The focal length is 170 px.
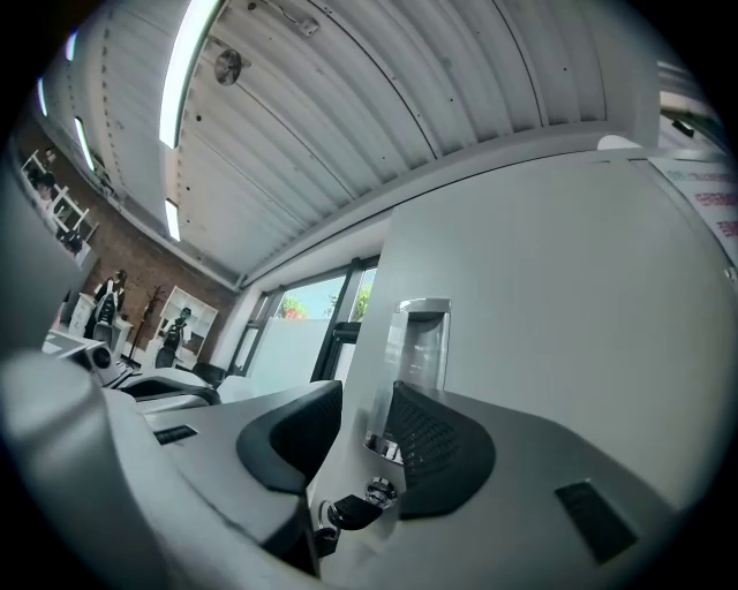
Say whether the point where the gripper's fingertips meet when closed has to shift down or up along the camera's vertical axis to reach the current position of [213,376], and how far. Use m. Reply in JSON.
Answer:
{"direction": "down", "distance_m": 0.731}

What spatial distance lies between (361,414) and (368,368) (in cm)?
3.8

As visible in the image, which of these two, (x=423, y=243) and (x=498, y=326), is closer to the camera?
(x=498, y=326)

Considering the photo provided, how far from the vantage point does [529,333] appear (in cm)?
9.6

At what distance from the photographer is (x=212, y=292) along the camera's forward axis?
124.60 inches

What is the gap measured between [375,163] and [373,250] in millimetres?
676

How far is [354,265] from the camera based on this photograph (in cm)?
154.3

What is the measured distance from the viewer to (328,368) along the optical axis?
1.152 m

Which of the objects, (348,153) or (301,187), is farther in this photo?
(301,187)

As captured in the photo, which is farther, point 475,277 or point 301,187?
point 301,187

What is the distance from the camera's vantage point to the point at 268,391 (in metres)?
1.560

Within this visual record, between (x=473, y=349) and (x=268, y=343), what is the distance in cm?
249.2

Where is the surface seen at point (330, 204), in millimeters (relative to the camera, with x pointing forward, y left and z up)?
(1470, 348, 816)

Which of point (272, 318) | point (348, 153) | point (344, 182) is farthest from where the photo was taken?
point (272, 318)

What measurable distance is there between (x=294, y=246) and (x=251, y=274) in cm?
201.3

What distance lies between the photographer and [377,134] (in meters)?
0.881

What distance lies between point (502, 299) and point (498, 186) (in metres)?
0.130

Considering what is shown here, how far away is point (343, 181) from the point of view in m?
1.241

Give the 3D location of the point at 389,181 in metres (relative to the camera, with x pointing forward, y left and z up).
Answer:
(1.170, -0.154, 0.842)

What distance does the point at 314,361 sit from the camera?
4.432ft

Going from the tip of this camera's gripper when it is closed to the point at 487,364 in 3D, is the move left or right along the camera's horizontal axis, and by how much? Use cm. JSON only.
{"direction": "right", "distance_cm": 7.7}

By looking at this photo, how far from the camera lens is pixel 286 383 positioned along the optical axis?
4.703 feet

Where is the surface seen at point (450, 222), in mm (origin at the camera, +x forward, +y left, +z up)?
(160, -83, 72)

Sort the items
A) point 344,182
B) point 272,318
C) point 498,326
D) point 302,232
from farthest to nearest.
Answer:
point 272,318 > point 302,232 > point 344,182 > point 498,326

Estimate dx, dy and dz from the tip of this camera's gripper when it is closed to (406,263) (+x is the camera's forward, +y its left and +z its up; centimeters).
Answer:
(6.4, -4.5, 8.4)

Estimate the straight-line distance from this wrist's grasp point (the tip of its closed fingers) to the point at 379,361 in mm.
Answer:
31

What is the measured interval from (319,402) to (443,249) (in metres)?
0.151
